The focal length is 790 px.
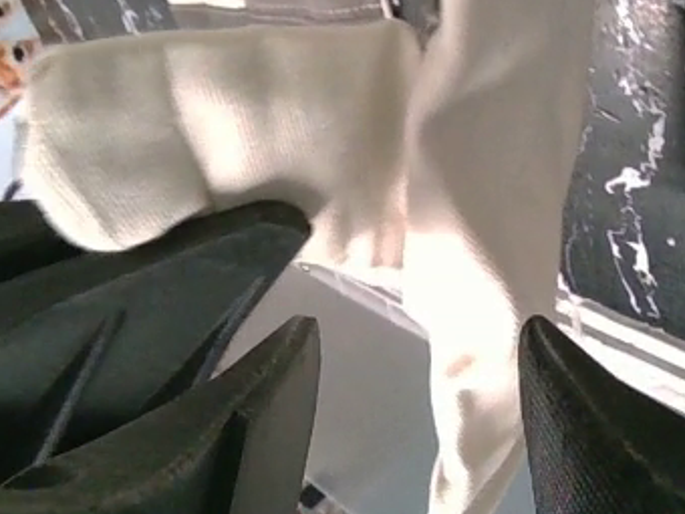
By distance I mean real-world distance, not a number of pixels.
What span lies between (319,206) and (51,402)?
0.063 meters

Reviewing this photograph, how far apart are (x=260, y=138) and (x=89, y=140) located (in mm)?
29

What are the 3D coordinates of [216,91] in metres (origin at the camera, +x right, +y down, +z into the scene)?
(-0.019, -0.025, 0.121)

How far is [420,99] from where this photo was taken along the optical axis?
0.434 ft

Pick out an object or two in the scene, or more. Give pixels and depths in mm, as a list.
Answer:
- hanging glove (482, 198): 148 mm

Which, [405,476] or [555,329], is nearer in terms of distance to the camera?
[555,329]

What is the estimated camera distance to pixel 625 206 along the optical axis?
1.015 feet

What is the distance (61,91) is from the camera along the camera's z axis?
0.344ft

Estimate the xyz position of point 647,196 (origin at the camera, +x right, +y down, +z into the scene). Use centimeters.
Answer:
(11.9, -2.3, 29.7)

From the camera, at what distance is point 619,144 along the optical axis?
0.958 ft

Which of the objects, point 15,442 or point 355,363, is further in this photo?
point 355,363

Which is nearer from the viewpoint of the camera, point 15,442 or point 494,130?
point 494,130

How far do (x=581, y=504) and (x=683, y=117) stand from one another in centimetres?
21.3

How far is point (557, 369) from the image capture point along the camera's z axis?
0.108 metres

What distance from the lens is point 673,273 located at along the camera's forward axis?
310mm

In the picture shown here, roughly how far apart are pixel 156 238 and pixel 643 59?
0.640ft

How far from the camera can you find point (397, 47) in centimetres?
13.9

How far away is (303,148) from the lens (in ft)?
0.441
